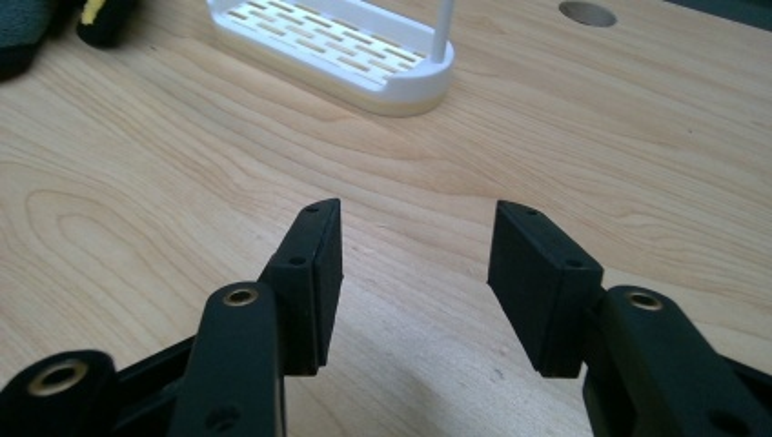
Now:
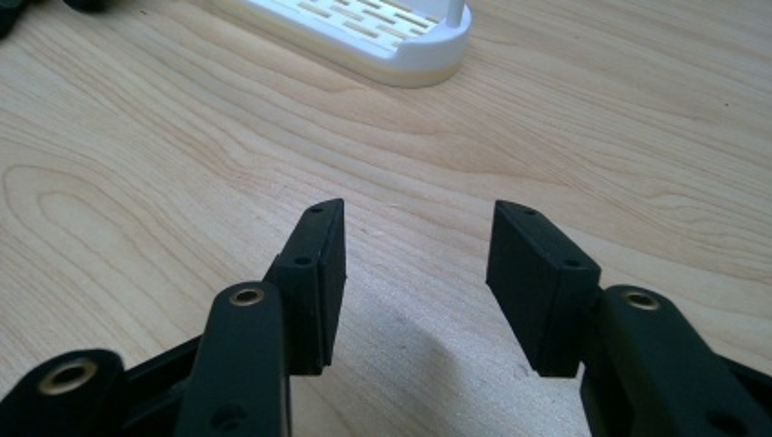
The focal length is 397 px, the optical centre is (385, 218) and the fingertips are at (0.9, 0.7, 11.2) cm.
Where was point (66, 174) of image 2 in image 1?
[84, 198]
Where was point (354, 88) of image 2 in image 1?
[347, 117]
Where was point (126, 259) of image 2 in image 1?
[138, 275]
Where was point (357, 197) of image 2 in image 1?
[349, 218]
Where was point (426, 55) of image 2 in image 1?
[414, 88]
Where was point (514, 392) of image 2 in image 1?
[490, 394]
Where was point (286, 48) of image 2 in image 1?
[285, 80]
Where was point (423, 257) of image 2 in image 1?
[409, 273]
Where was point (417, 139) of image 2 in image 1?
[405, 164]
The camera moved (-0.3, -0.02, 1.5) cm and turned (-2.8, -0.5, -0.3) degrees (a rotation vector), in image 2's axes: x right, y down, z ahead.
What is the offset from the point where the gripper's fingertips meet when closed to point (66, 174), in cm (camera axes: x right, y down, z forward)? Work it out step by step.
Match in image 1: (84, 198)
Lens distortion: small
With the camera's turn undone = (84, 198) rotated by (2.8, 0.5, 0.3) degrees = (88, 177)
Shift in x = 88 - 66 = 22 px
Pixels from centre = 88 - 385 = -297 px
Depth = (focal length * move right - pixels from centre * move ahead) / shift = (397 * (-0.3) - (-297) * 1.5) / 22 = (-119.1 - (-445.5)) / 22 = 326.4 / 22 = 14.8 cm
Right of the camera = (x - centre x) * depth / focal length = (66 - 385) * 14.8 / 397 = -11.9 cm
Down from the camera = (y - centre y) * depth / focal length = (174 - 218) * 14.8 / 397 = -1.6 cm
Offset = (right, down, depth) - fingertips = (-11.9, -1.6, 14.8) - (0.9, 0.7, 11.2) = (-12.8, -2.3, 3.6) cm
Would closing now pinch that exact spot? no
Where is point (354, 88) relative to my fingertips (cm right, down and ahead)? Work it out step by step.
Match in image 1: (347, 117)
Lens distortion: small
With the camera's turn undone = (347, 117) rotated by (2.8, 0.5, 0.3) degrees = (351, 96)
Shift in y = 96 - 88 = 8 px, too small to triangulate
Estimated depth ~ 20.0 cm
Right of the camera = (x - centre x) * depth / focal length = (354 - 385) * 20.0 / 397 = -1.6 cm
Down from the camera = (y - centre y) * depth / focal length = (88 - 218) * 20.0 / 397 = -6.5 cm
Offset = (right, down, depth) - fingertips = (-1.6, -6.5, 20.0) - (0.9, 0.7, 11.2) = (-2.5, -7.2, 8.8) cm
Would closing now pinch that exact spot? no
